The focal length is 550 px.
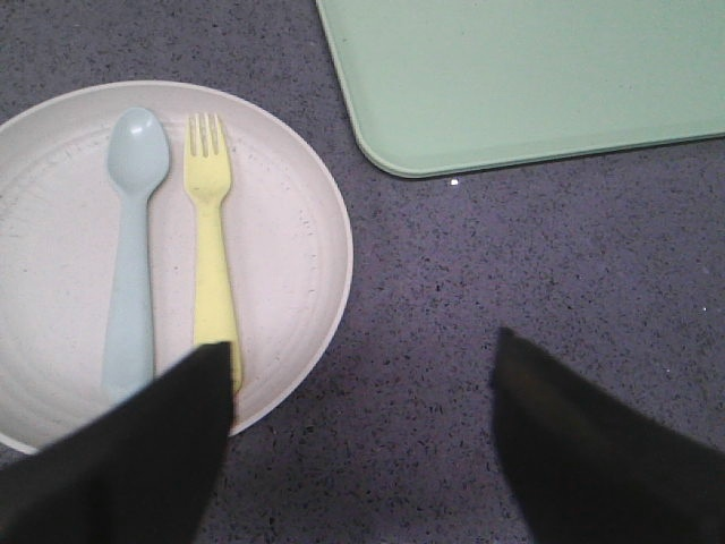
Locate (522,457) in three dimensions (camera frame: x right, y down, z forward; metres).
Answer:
(0.027, 0.036, 0.094)

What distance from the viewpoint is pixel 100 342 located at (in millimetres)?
270

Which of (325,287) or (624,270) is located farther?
(624,270)

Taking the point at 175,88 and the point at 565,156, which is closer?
the point at 175,88

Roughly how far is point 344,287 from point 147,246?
0.107 m

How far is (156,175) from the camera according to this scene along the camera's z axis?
0.306m

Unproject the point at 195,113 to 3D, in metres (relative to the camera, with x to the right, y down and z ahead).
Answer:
(-0.096, -0.076, 0.319)

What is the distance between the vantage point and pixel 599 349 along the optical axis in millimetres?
310

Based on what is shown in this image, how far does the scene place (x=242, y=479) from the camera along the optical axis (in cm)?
25.3

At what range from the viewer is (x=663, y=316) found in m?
0.325

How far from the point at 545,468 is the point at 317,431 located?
194mm

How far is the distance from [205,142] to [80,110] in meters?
0.066

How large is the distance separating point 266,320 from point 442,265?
0.341 feet

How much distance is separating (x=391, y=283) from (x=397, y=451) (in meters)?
0.088

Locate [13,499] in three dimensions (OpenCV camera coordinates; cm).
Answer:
(-3.9, 2.8, 6.2)

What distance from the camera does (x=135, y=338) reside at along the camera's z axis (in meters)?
0.264

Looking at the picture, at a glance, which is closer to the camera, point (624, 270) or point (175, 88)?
point (175, 88)

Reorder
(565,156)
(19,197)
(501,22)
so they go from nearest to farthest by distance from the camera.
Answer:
(19,197)
(565,156)
(501,22)

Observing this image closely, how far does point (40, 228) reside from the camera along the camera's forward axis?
28.9 centimetres

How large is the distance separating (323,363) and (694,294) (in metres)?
0.227

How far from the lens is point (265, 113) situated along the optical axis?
0.312 meters

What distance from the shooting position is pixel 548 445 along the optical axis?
86mm

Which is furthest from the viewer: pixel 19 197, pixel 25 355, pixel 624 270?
pixel 624 270
